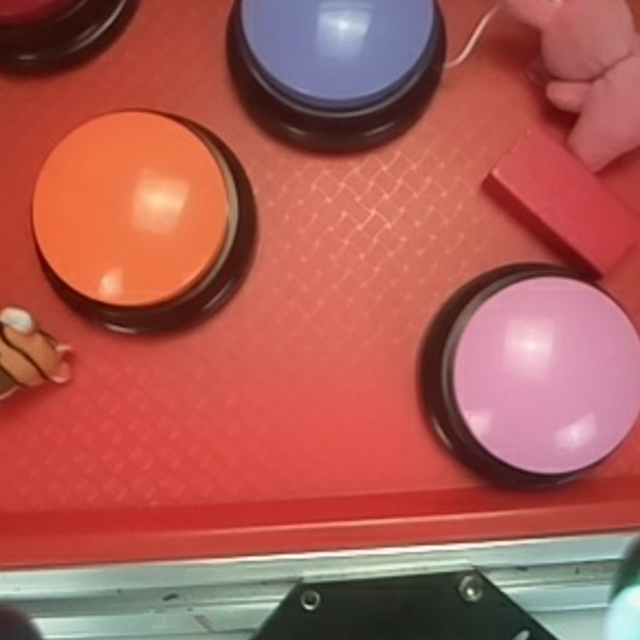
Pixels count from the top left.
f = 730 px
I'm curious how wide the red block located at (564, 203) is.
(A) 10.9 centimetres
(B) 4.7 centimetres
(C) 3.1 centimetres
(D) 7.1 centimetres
C

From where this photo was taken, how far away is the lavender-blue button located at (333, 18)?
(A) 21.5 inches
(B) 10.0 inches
B

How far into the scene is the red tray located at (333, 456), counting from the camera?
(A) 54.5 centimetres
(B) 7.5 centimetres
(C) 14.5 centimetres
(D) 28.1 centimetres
D

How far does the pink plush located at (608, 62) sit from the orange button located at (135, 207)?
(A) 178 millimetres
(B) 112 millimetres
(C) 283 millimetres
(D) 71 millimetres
A

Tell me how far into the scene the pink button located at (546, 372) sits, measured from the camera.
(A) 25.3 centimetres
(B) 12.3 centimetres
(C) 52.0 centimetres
A

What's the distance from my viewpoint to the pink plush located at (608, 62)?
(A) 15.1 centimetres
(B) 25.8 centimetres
B

